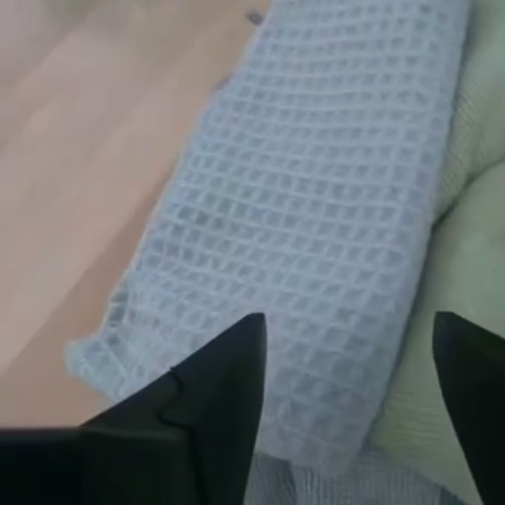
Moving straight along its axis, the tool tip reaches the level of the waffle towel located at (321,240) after 45mm.
